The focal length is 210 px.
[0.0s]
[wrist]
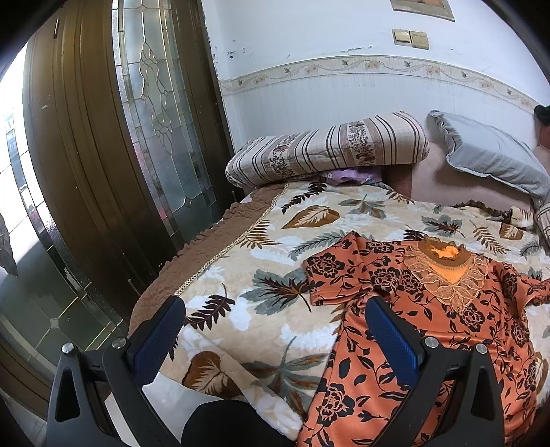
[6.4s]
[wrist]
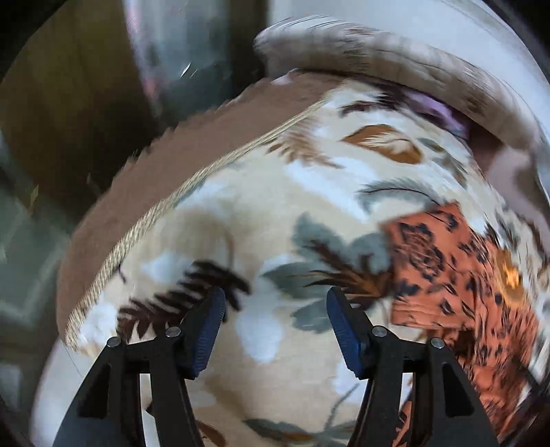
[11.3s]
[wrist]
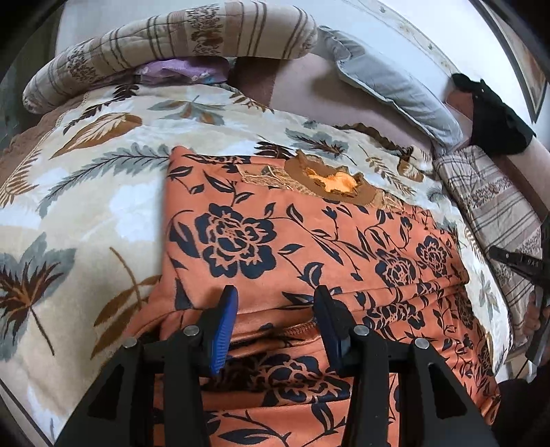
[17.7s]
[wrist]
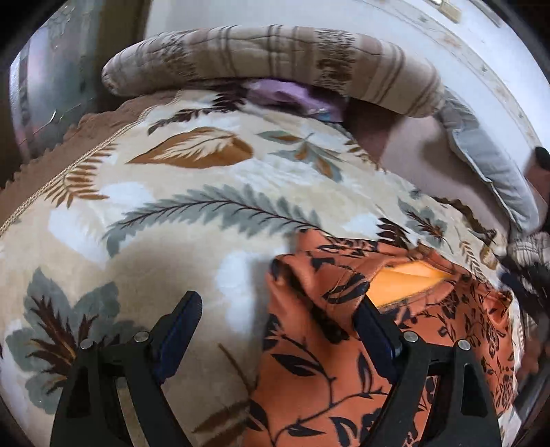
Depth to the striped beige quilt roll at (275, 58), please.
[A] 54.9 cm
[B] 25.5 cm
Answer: [B] 25.5 cm
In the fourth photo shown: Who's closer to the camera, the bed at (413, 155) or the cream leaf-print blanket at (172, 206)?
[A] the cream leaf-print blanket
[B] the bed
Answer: [A] the cream leaf-print blanket
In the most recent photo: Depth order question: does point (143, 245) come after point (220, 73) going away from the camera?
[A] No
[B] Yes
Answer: [A] No
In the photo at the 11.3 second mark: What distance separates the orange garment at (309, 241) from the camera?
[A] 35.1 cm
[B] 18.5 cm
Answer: [B] 18.5 cm
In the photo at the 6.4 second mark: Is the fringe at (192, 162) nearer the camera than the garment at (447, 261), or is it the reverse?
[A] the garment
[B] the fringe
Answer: [A] the garment
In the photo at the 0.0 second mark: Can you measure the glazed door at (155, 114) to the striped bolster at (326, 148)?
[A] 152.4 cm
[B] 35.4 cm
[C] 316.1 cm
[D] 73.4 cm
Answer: [D] 73.4 cm
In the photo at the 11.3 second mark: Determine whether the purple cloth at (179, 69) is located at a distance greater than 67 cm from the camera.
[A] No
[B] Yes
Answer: [A] No
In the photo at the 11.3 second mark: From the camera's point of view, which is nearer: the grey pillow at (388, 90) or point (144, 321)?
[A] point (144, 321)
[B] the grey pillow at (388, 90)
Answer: [A] point (144, 321)
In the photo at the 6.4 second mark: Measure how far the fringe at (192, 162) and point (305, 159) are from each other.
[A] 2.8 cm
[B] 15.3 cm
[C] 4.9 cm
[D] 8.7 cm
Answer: [B] 15.3 cm
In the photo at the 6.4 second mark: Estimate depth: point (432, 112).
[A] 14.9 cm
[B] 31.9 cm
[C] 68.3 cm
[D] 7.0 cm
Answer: [B] 31.9 cm
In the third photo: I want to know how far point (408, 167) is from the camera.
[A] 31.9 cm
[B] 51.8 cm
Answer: [B] 51.8 cm
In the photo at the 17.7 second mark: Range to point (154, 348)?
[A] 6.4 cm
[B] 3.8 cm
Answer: [A] 6.4 cm
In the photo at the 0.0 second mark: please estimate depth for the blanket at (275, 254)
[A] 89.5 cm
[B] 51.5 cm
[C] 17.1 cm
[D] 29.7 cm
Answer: [B] 51.5 cm
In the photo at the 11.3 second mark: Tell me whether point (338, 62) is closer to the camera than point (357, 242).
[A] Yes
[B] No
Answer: [B] No
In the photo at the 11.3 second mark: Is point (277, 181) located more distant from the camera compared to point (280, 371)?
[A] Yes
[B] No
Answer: [A] Yes
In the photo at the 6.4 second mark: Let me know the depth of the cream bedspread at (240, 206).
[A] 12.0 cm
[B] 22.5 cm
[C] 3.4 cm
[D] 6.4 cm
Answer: [B] 22.5 cm
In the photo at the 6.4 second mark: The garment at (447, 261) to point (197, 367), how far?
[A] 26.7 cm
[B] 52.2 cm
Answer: [A] 26.7 cm
